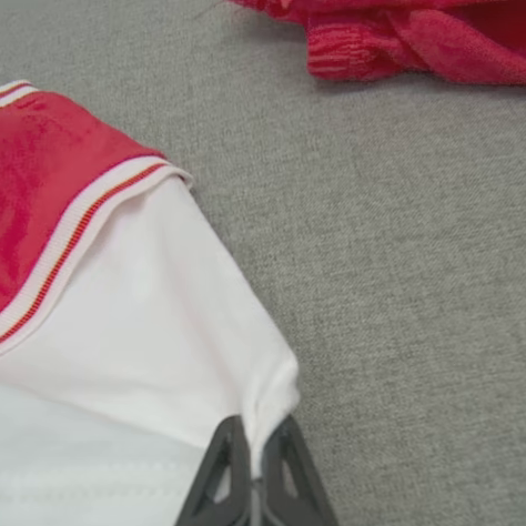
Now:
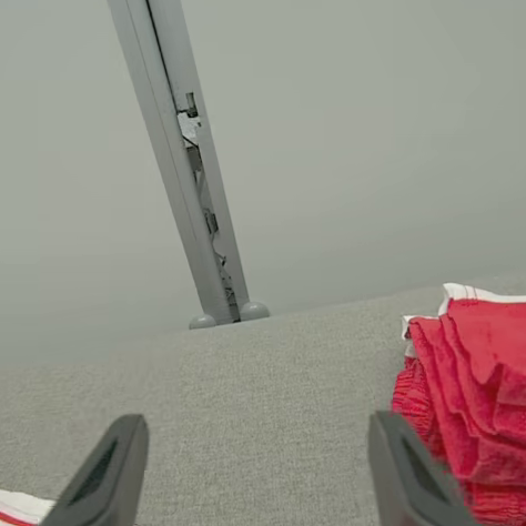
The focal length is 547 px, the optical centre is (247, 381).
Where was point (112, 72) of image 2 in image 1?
out of view
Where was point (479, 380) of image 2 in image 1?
out of view
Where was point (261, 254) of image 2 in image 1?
out of view
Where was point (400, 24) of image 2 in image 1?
out of view
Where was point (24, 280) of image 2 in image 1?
out of view
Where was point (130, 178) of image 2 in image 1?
out of view
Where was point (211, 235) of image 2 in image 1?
out of view
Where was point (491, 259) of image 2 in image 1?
out of view
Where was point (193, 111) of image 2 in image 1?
out of view
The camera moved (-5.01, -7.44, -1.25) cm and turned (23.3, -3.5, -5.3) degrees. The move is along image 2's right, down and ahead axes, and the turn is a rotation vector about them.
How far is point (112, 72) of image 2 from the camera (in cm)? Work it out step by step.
Match in image 1: out of view, so can't triangulate
Depth ≈ 57.5 cm
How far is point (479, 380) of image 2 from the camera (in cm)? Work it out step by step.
Match in image 1: out of view, so can't triangulate
Depth ≈ 21.4 cm
